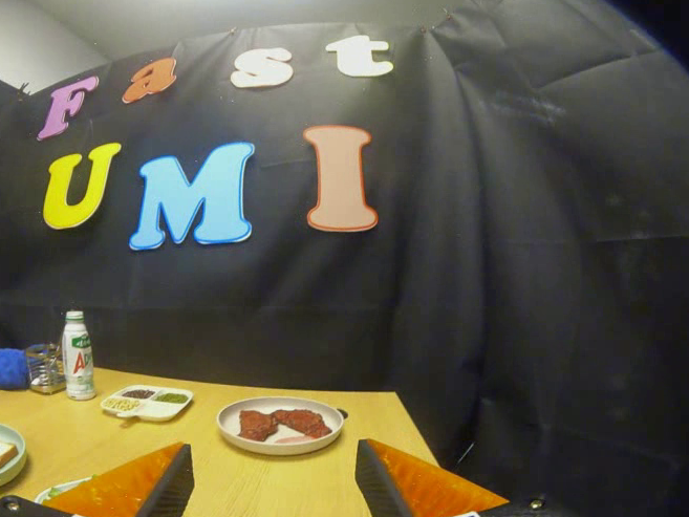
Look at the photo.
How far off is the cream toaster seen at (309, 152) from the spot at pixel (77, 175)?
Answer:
cream toaster not visible
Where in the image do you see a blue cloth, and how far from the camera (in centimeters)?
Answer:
(1, 368), 41.9 centimetres
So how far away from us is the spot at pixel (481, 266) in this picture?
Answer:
approximately 72.1 centimetres
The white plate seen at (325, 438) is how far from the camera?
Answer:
approximately 41.6 centimetres
